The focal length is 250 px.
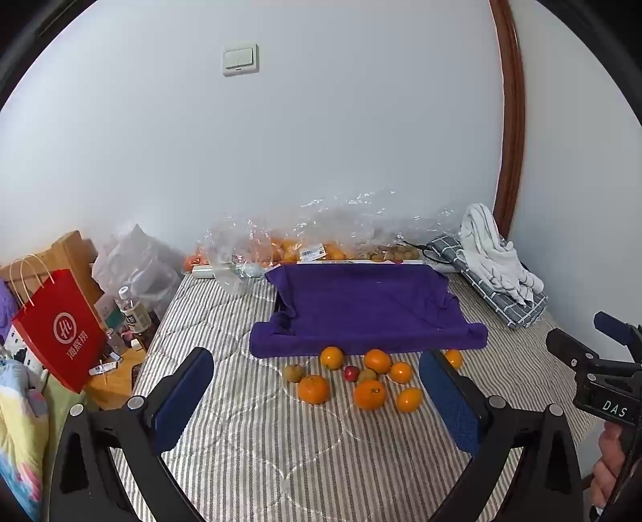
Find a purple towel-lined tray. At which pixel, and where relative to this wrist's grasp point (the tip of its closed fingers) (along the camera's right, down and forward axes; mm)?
(361,305), offset (83, 16, 327)

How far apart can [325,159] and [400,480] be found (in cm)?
63.8

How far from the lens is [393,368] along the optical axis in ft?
1.05

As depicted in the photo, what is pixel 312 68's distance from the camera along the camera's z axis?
1.403 feet

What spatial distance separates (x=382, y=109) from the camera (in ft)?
1.62

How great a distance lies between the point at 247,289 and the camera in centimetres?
50.8

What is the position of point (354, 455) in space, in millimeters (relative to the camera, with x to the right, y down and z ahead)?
(43, 207, 232)

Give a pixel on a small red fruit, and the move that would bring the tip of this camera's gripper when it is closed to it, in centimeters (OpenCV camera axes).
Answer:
[351, 372], offset (4.7, 9.5, 19.1)

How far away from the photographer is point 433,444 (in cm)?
23.1

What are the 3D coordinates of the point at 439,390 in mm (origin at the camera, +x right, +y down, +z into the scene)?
(50, 46, 84)

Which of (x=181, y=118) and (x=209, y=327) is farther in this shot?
(x=181, y=118)

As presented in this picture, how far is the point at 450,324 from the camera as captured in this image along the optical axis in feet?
1.30

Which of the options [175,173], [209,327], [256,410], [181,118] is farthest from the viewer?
[175,173]

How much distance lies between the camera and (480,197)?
2.097 ft

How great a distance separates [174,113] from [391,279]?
0.67 m

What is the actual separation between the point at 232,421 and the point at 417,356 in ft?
0.96

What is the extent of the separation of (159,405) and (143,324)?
0.56 m

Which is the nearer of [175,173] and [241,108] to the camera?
[241,108]

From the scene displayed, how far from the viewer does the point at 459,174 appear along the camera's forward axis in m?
0.60
